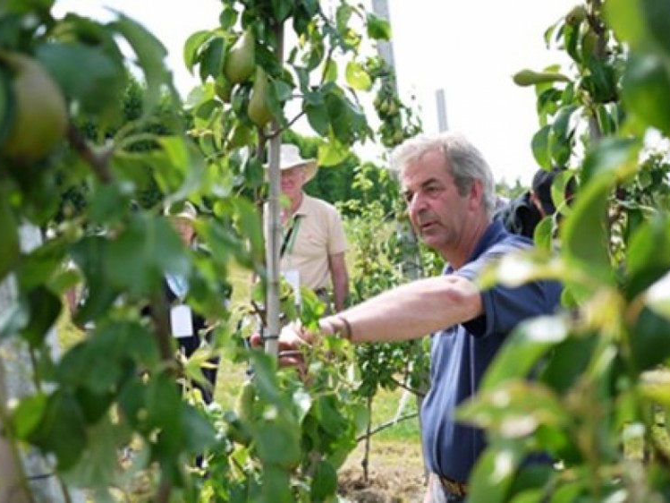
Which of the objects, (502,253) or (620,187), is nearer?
(620,187)

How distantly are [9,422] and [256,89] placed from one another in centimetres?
163

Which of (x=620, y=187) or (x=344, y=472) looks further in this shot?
(x=344, y=472)

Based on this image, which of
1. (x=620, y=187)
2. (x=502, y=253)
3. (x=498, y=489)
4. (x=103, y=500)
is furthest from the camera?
(x=502, y=253)

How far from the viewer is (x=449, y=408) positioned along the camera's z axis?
2442 millimetres

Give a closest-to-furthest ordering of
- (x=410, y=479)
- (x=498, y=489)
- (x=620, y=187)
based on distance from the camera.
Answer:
(x=498, y=489)
(x=620, y=187)
(x=410, y=479)

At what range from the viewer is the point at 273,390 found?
95 cm

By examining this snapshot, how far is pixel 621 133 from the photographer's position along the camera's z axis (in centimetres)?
85

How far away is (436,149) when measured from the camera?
2.72m

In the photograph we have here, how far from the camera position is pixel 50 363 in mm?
829

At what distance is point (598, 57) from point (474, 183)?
2.09ft

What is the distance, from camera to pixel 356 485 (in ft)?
18.1

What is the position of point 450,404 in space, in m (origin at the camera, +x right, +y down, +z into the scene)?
(0.24, 0.32, 2.45)

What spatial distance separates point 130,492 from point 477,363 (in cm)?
144

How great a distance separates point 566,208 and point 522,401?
1.47m

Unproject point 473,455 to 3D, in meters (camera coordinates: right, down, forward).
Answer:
(0.28, 0.42, 2.39)

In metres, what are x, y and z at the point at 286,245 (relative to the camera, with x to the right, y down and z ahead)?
(-0.12, -0.01, 2.92)

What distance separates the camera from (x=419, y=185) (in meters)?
2.72

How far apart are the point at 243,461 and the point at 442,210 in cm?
78

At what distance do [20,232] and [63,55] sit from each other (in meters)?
0.20

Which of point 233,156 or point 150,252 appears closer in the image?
point 150,252

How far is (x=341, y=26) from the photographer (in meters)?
2.65

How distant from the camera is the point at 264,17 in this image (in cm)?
246
